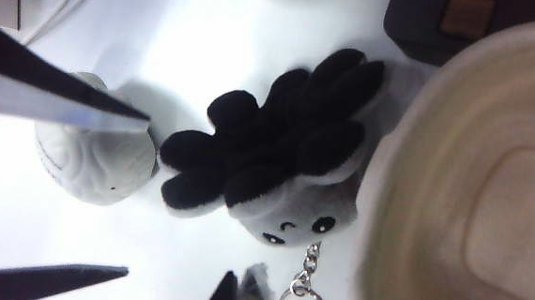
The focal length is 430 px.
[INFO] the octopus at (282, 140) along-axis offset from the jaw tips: 0.062 meters
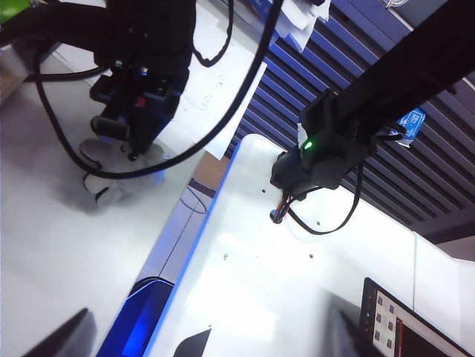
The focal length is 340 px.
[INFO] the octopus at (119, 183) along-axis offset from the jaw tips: 0.211 meters
